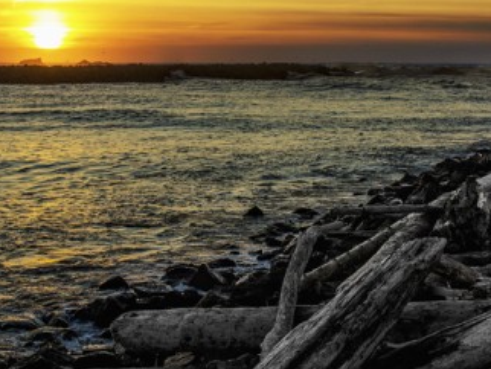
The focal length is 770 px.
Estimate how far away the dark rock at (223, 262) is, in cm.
1051.2
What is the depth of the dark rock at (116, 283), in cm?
960.9
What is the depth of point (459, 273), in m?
6.39
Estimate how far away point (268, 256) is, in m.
11.03
